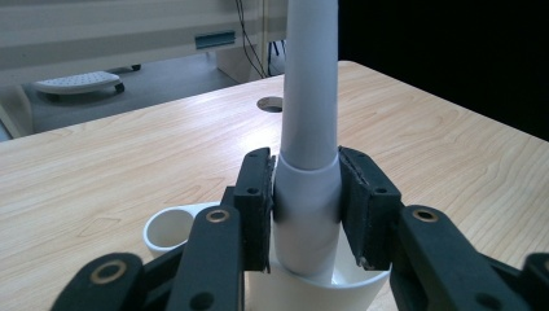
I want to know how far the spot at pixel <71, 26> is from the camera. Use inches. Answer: 42.1 in
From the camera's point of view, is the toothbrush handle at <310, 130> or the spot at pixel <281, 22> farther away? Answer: the spot at pixel <281, 22>
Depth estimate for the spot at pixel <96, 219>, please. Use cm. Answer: 23.8 cm
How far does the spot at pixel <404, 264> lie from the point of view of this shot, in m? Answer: 0.068 m
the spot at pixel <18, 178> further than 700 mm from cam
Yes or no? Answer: no
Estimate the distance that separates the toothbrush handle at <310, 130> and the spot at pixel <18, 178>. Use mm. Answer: 323 mm
